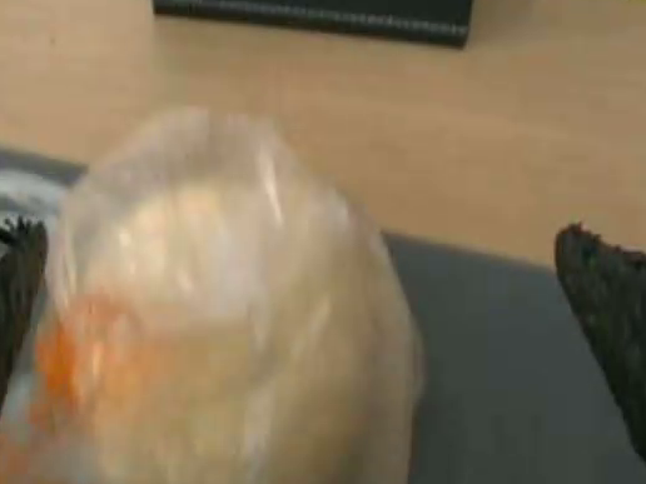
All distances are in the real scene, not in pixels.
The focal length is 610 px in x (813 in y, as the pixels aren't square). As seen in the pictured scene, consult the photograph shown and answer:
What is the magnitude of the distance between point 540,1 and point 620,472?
1.009ft

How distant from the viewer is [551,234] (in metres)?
0.237

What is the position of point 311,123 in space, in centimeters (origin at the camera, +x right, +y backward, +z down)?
(-0.6, -29.5, -4.3)

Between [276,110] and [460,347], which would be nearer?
[460,347]

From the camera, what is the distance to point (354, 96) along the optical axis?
1.033ft

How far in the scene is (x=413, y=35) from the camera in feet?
1.188

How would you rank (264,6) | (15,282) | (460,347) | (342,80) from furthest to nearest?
(264,6) > (342,80) > (460,347) > (15,282)

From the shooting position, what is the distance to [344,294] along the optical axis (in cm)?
12.4

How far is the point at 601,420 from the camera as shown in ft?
0.577

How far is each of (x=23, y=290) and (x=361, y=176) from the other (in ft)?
0.569

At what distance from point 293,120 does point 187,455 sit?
7.98 inches

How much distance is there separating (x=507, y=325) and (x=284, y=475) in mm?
111

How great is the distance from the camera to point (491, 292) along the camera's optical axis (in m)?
0.211

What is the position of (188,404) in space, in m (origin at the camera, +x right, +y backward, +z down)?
(-0.025, -0.110, 0.022)

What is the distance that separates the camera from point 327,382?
0.117 metres

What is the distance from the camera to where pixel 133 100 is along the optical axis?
0.310 meters

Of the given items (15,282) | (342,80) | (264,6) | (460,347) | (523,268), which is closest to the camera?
(15,282)

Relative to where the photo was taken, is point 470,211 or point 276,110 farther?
point 276,110

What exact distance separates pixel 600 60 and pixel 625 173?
0.328 feet

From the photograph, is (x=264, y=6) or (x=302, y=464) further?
(x=264, y=6)

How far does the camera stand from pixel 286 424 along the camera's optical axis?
0.367 feet

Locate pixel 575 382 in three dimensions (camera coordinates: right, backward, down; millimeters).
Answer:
(72, -186, 30)

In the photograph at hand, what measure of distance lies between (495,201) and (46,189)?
0.185 meters
